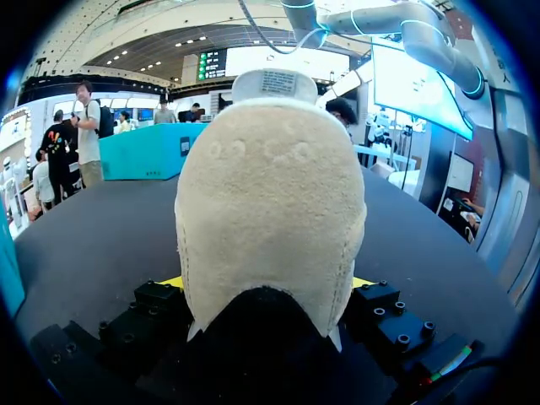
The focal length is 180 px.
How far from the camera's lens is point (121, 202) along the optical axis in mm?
261

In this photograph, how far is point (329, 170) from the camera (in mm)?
52

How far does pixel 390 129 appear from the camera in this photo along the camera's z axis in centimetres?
208.9

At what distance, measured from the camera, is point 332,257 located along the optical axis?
0.054m

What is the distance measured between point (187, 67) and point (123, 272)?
8493 millimetres

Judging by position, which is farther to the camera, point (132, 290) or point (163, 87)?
point (163, 87)

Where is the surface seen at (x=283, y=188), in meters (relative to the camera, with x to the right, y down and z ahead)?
(0.004, -0.005, 0.052)

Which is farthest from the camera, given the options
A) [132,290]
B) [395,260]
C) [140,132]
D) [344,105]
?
[344,105]

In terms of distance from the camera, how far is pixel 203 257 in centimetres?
5.5

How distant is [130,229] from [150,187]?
183 mm

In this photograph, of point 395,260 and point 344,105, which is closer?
point 395,260

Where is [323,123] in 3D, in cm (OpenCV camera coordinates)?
(1.8, -2.7, 5.2)

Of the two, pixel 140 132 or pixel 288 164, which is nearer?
pixel 288 164

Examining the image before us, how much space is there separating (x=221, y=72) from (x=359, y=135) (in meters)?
5.579

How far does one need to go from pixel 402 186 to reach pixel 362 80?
420.3 cm

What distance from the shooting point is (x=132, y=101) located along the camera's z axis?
179.06 inches

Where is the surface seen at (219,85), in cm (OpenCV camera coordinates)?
(-192.9, -484.3, 575.4)

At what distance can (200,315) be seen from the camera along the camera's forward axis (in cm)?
5.8

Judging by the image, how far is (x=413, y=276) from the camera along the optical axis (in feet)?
0.428

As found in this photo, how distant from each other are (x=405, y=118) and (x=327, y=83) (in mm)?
4505

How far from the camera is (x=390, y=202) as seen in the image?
322 millimetres

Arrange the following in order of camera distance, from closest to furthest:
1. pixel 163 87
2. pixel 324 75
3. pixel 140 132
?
pixel 140 132, pixel 324 75, pixel 163 87

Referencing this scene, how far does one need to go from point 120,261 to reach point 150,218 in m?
0.096
